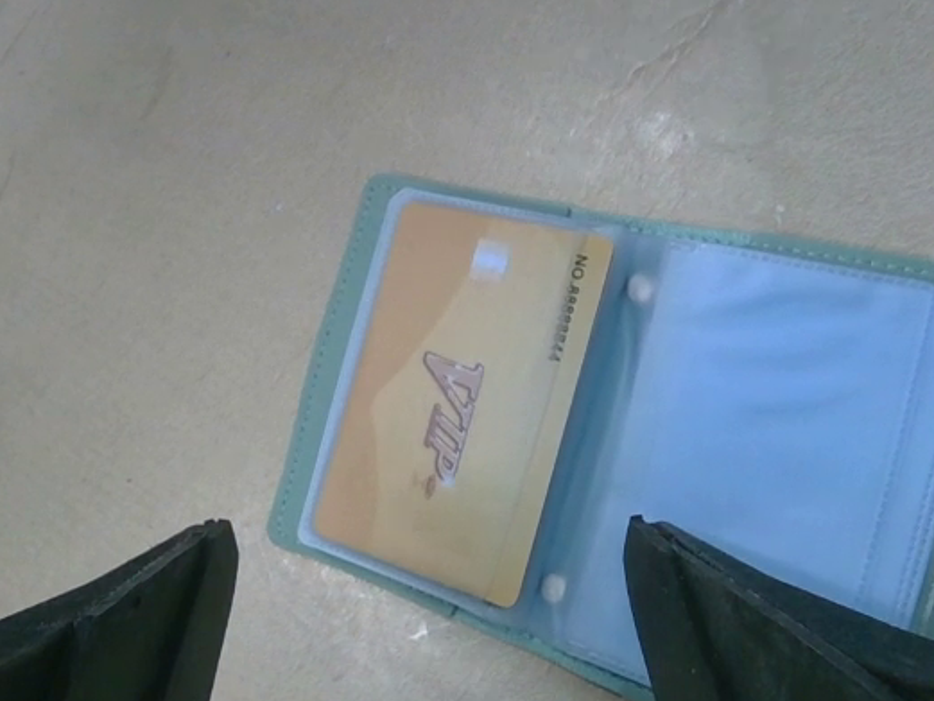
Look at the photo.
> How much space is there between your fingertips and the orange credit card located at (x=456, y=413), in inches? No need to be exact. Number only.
2
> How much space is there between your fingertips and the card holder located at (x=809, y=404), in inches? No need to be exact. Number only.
3
